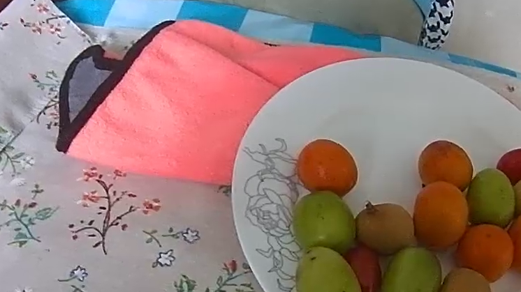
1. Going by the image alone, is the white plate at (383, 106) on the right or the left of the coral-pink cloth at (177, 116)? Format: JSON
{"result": "right"}
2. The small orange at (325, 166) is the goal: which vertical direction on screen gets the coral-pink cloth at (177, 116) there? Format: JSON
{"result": "down"}
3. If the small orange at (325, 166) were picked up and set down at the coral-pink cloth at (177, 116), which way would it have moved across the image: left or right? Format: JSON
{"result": "left"}
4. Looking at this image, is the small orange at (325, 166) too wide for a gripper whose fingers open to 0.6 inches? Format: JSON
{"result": true}
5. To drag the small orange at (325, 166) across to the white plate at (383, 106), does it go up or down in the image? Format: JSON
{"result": "up"}
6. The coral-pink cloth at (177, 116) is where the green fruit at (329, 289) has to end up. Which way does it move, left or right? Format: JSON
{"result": "left"}
